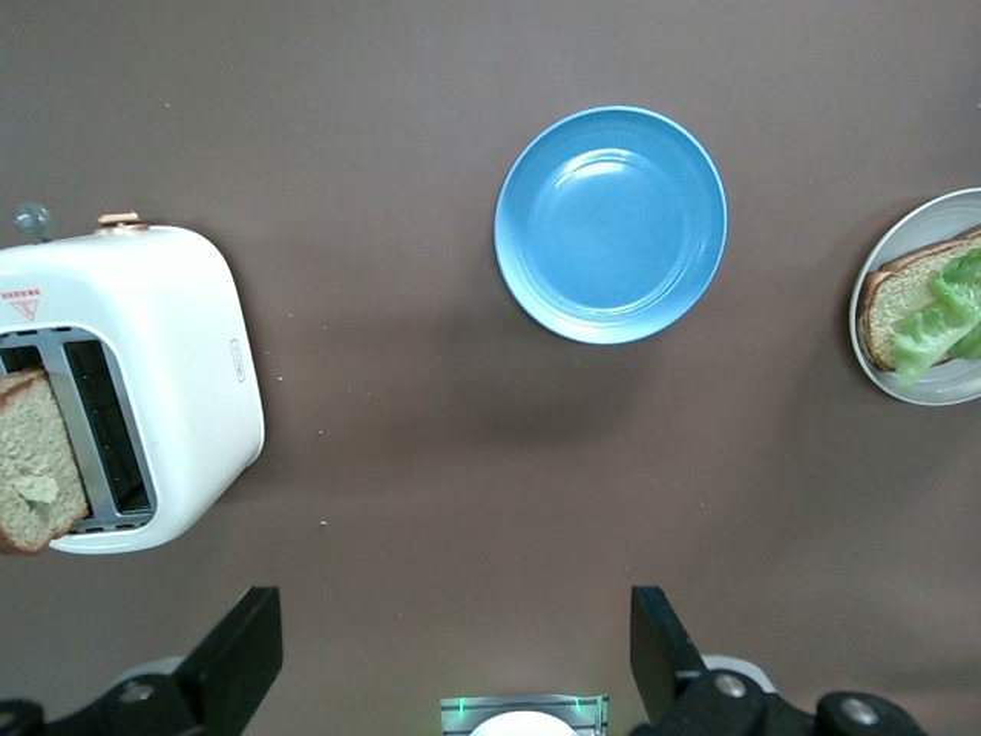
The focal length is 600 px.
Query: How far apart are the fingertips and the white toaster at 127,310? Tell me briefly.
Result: About 332 mm straight-line.
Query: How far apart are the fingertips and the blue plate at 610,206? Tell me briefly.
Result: About 425 mm straight-line.
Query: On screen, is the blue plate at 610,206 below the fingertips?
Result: No.
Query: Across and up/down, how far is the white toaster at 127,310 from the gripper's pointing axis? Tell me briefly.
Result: Shift 229 mm to the left and 84 mm up.
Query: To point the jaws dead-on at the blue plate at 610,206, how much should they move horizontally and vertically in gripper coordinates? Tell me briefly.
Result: Go 110 mm to the right and 177 mm up.
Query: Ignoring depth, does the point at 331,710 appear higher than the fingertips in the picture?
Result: No.
